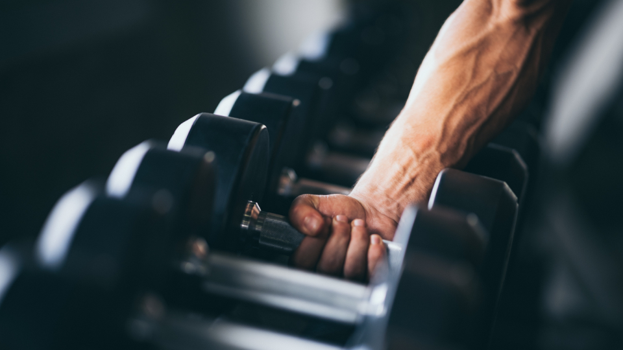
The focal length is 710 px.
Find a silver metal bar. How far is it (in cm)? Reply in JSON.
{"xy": [286, 288], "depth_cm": 60.0}
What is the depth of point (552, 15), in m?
0.805
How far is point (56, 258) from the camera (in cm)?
51.1
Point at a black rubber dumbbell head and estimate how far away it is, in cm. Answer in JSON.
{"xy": [232, 169], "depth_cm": 65.3}
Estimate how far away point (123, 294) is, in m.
0.507
